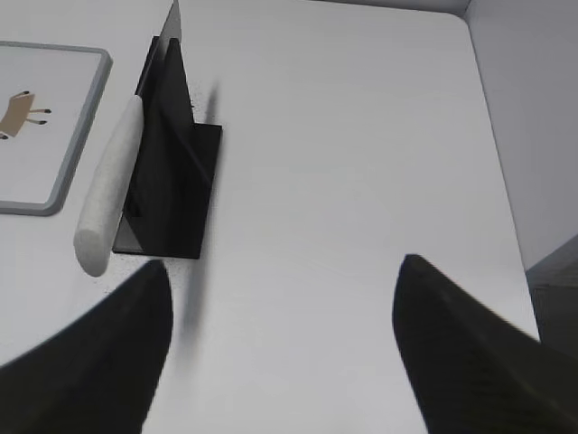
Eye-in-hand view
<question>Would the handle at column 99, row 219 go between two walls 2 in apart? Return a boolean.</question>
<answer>true</answer>
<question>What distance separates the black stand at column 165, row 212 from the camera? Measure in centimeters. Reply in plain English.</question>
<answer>The z-distance from the camera to the black stand at column 165, row 212 is 38.4 cm.</answer>
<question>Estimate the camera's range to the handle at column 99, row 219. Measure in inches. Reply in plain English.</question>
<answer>In camera coordinates, the handle at column 99, row 219 has a depth of 10.1 in.</answer>
